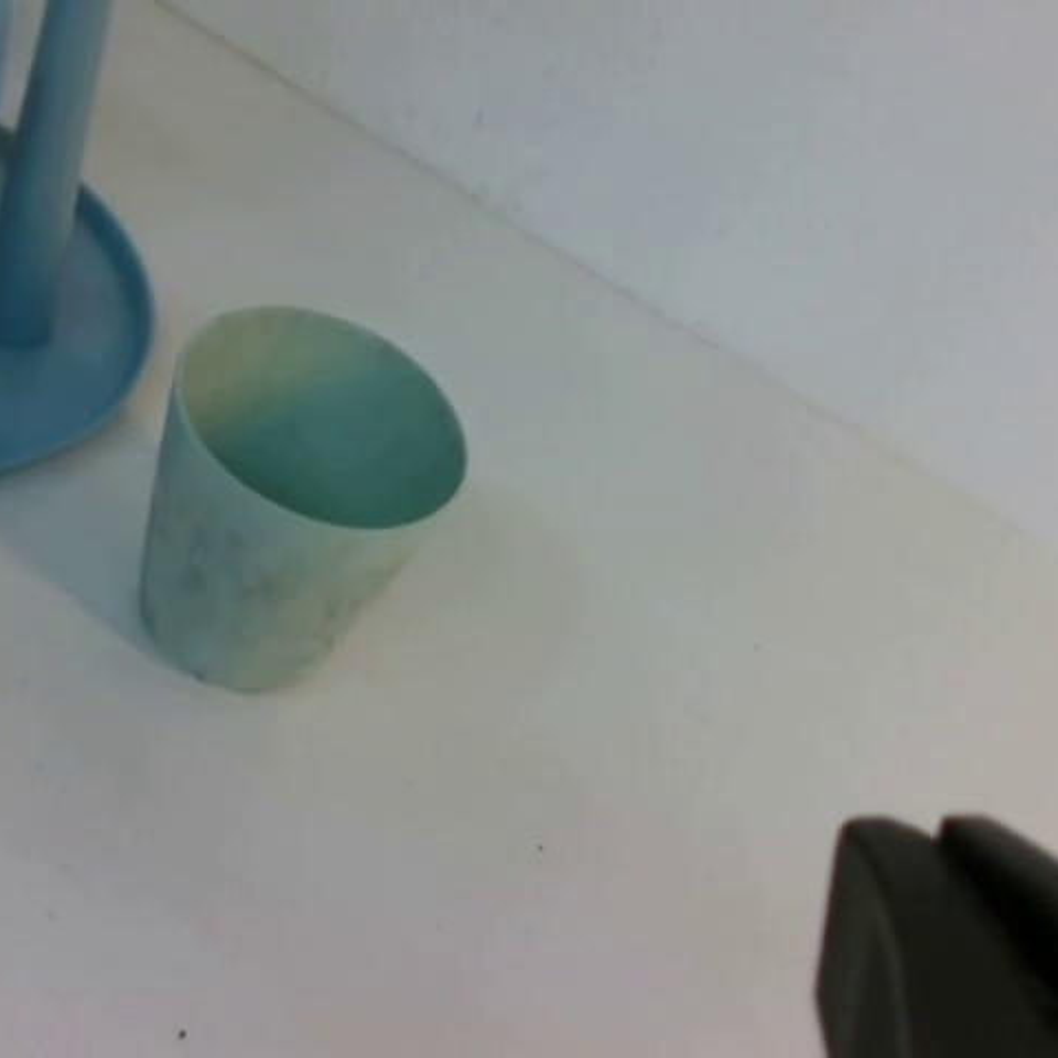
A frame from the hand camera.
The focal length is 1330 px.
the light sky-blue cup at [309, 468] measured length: 4.1 in
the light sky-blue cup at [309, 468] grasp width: 2.7 in
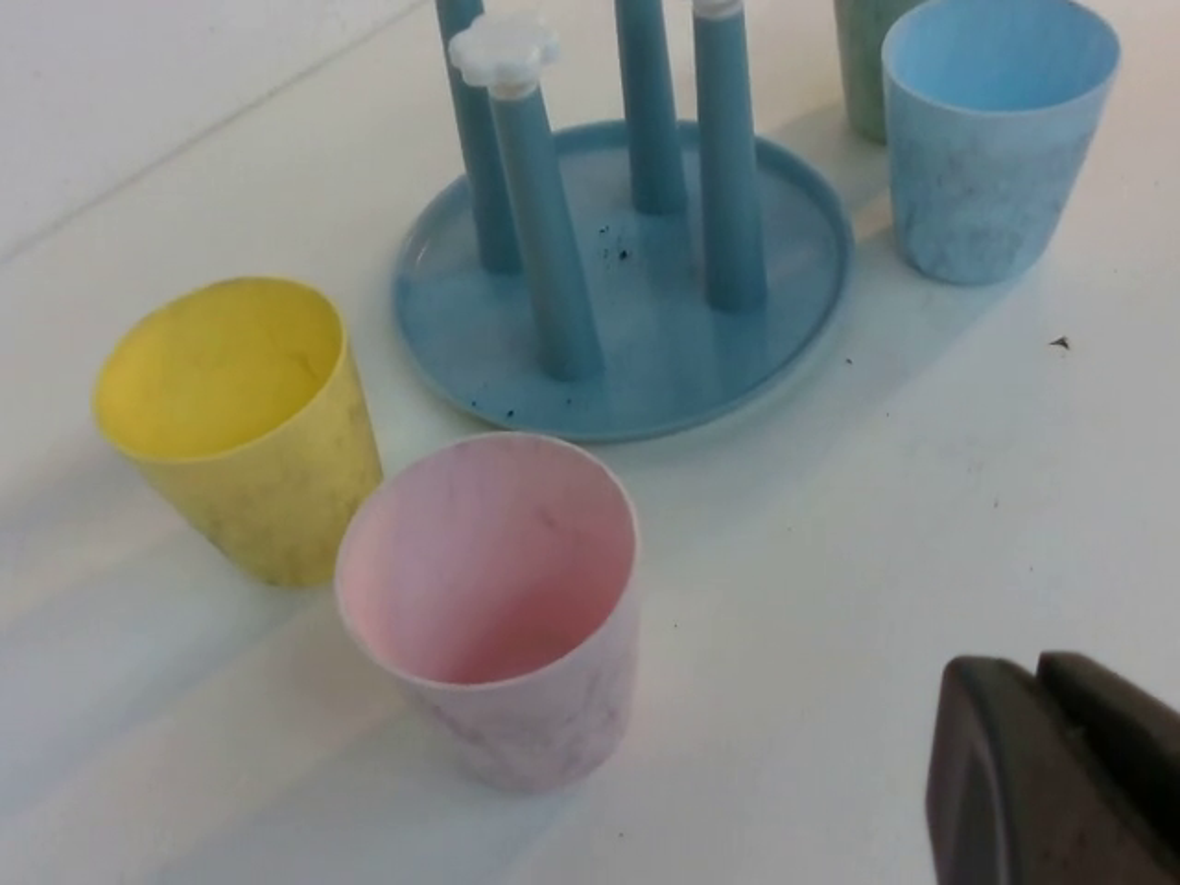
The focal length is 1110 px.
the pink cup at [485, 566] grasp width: 3.8 in
